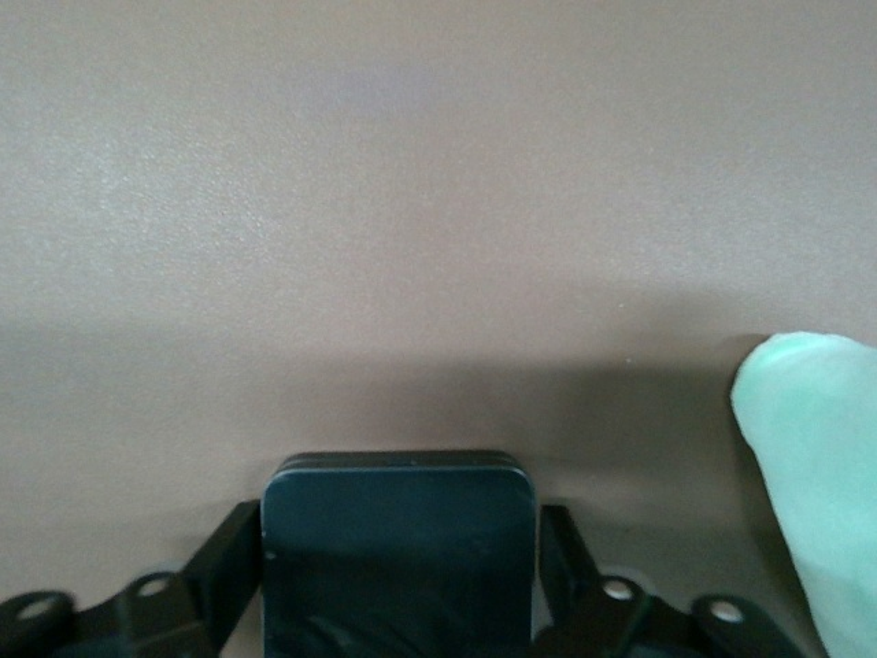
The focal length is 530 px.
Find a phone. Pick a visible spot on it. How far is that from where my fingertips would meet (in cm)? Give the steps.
Where the fingertips would meet: at (407, 524), depth ~ 16.4 cm
Phone: at (400, 554), depth ~ 13.4 cm
Ahead = object depth - fingertip depth = 13.4 - 16.4 = -3.0 cm
Right of the fingertips ~ 0.0 cm
Down from the fingertips ~ -0.3 cm
Straight-line distance = sqrt(ahead**2 + right**2 + down**2) = sqrt((-3.0)**2 + 0.0**2 + (-0.3)**2) = 3.0 cm
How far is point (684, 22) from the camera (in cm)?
15.3
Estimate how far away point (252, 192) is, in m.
0.14
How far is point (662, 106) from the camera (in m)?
0.15
